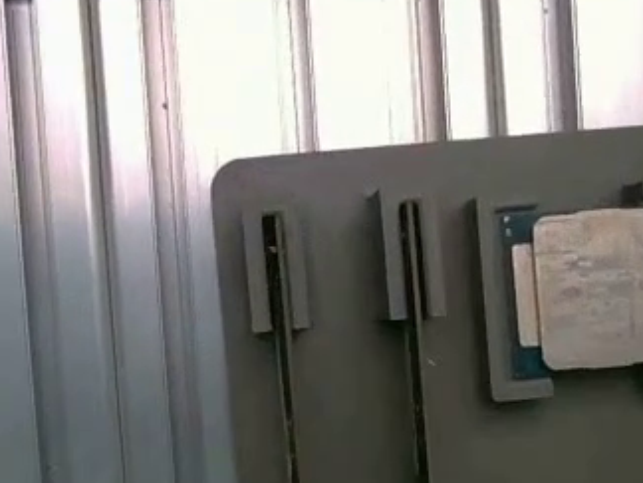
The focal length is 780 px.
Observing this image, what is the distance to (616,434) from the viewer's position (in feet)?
0.74

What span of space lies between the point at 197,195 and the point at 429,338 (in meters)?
0.08

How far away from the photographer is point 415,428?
0.22m

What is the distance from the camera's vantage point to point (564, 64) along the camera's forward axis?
24.4 cm

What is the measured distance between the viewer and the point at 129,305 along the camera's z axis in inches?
9.08

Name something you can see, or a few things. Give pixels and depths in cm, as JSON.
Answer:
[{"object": "ram", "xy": [290, 442], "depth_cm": 21.7}]

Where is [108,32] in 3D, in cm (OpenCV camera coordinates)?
(-6.4, -6.1, 23.8)

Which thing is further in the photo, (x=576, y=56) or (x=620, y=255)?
(x=576, y=56)

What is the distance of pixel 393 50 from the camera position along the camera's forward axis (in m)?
0.24

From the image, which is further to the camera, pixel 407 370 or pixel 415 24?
pixel 415 24

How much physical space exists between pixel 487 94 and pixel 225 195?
0.276 feet

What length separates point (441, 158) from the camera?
0.23 meters

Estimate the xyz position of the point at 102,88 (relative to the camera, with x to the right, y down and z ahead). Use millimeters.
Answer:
(-65, -45, 236)

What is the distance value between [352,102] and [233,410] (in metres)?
0.10

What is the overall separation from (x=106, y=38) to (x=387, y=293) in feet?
0.38

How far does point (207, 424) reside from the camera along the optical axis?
22.8cm

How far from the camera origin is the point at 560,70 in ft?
0.80
